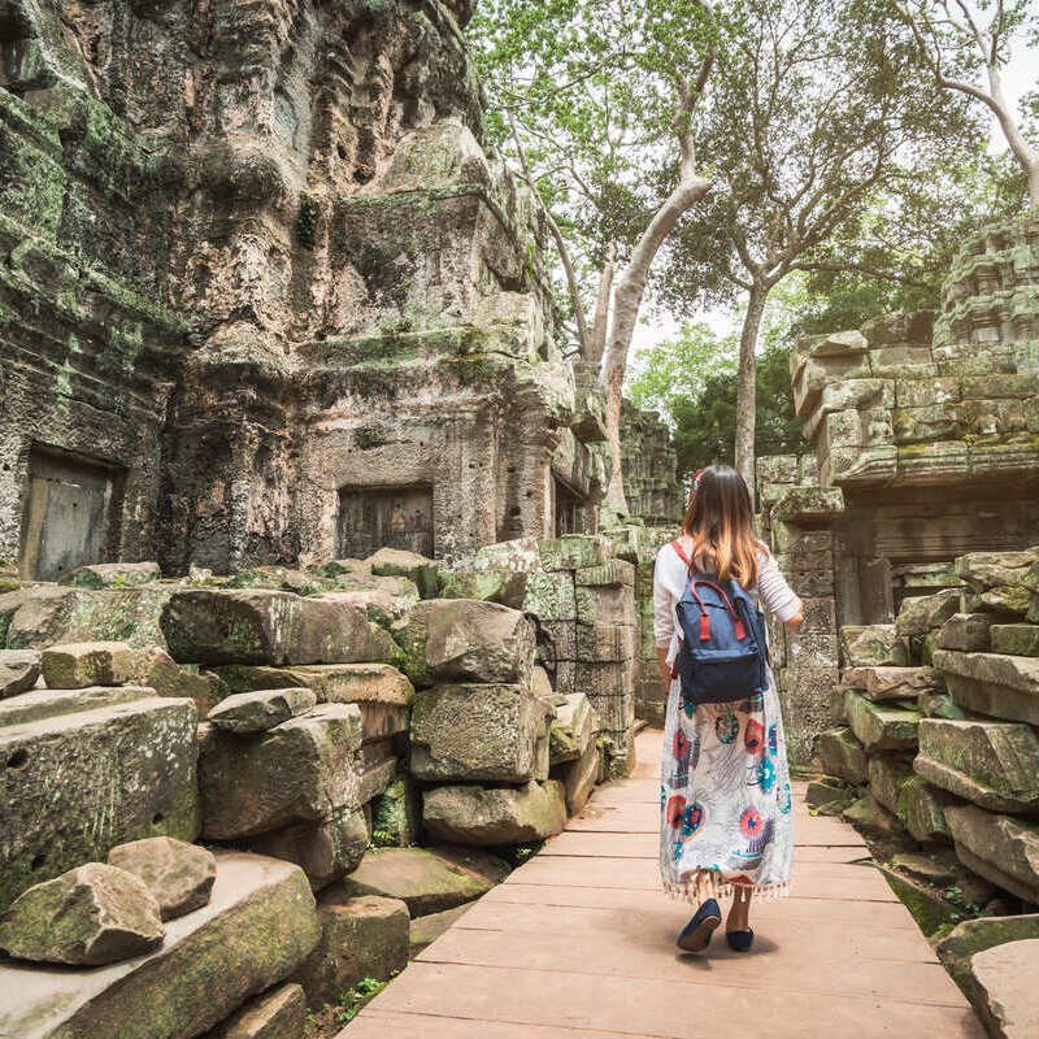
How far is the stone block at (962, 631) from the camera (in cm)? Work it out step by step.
Endpoints: (934, 639), (990, 639)
True size ≈ 26.4 cm
Size in the image = 990 − 934 = 56 px
Focal length ≈ 820 px
Distance = focal length × true size ÷ size in the image = 820 × 26.4 ÷ 56 = 386.6 cm
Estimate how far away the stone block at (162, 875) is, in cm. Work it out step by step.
Endpoints: (107, 862), (216, 862)
True size ≈ 26.1 cm
Size in the image = 216 − 107 = 109 px
Distance = focal length × true size ÷ size in the image = 820 × 26.1 ÷ 109 = 196.3 cm
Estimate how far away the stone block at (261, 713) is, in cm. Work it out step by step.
Endpoints: (207, 717), (315, 706)
True size ≈ 33.7 cm
Size in the image = √((315 − 207)² + (717 − 706)²) = 109 px
Distance = focal length × true size ÷ size in the image = 820 × 33.7 ÷ 109 = 253.5 cm
